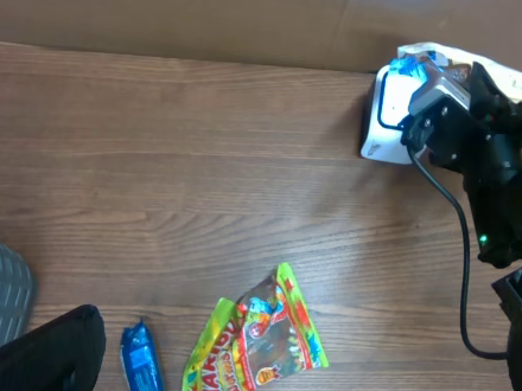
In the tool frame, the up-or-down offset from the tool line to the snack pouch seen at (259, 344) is 28cm down.
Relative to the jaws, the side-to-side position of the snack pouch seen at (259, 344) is 5cm to the left.
